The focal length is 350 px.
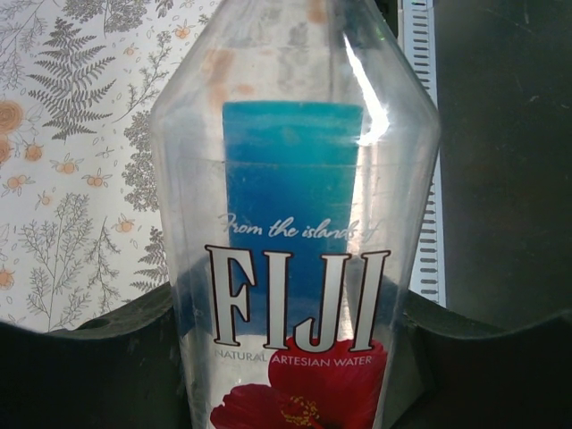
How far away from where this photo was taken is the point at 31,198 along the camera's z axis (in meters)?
0.378

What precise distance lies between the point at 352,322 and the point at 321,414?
0.080ft

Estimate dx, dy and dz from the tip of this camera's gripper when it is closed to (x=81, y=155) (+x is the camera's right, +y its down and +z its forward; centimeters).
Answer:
(-22.7, -8.5, 24.1)

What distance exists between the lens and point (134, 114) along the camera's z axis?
0.402 metres

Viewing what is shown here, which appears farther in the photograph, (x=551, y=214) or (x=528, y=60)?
(x=528, y=60)

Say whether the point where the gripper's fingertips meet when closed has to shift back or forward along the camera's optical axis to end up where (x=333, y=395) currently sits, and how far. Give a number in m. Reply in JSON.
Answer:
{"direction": "back", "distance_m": 0.076}

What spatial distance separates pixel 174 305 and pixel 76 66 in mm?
438

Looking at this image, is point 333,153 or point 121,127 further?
point 121,127

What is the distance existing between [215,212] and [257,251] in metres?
0.010

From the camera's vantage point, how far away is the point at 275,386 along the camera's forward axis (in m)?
0.073

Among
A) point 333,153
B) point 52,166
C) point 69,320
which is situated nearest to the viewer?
point 333,153

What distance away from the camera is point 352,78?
6.2cm

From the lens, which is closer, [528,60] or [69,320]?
[69,320]

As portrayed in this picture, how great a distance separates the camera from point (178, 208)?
0.067 m

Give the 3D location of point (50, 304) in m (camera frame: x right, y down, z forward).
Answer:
(-0.241, 0.092, 0.359)

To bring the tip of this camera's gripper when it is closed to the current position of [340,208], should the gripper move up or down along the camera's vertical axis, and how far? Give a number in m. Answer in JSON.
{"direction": "up", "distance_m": 0.020}

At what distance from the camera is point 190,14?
430 millimetres

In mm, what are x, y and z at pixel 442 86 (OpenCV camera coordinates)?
(198, -159, 428)

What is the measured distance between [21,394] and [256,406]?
0.047 m

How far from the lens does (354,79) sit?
0.204 feet

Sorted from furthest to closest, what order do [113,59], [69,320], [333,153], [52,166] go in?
[113,59] > [52,166] > [69,320] > [333,153]

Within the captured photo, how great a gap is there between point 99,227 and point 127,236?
0.032 meters

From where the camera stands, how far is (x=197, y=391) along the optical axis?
0.082 metres

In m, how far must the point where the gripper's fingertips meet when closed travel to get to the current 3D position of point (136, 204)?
0.286

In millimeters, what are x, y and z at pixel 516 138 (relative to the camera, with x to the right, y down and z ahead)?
(283, -93, 419)

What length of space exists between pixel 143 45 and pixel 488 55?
1.409 ft

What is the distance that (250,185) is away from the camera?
0.060 meters
